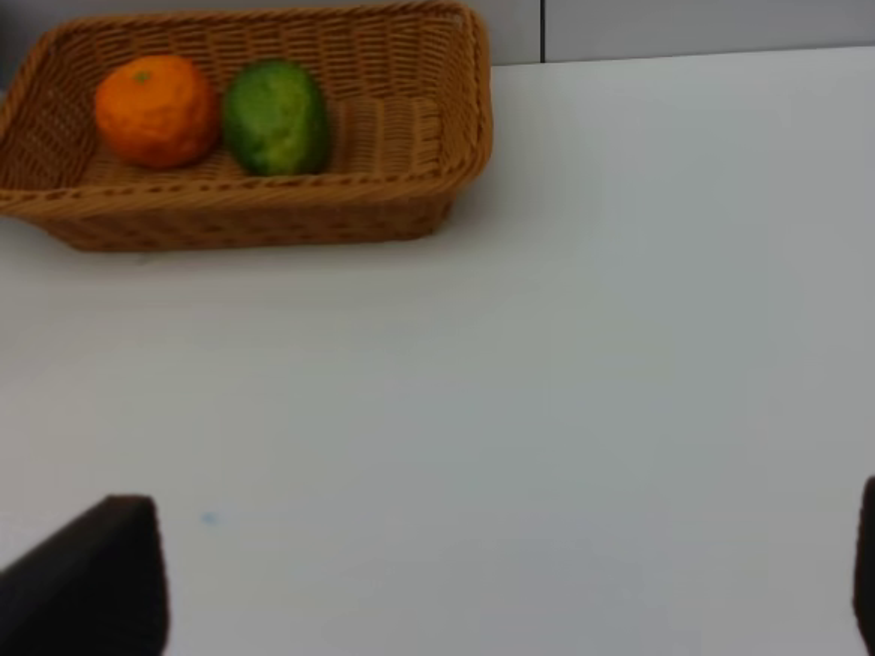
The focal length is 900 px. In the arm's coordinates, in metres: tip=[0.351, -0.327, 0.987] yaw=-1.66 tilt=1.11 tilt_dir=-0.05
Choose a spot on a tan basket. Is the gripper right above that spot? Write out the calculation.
Tan basket: pixel (437, 191)
Going straight down, the gripper lands: below the image
Offset right in the image ≈ -0.040 m
Offset up in the image ≈ 0.304 m
Image right, in the arm's axes = (cos(yaw), sin(yaw)) = (cos(-1.66), sin(-1.66)) = (-0.089, -0.996)
Image up, in the arm's axes = (-sin(yaw), cos(yaw)) = (0.996, -0.089)
Move = offset right × image right + offset up × image up = -0.040 × (-0.089, -0.996) + 0.304 × (0.996, -0.089) = (0.306, 0.013) m
New position = tip + move = (0.351, -0.327) + (0.306, 0.013) = (0.657, -0.314) m
Length of the move = √(0.306² + 0.013²) = 0.306 m
Lined up (within 0.02 m)? 0.306 ≥ 0.02, so no
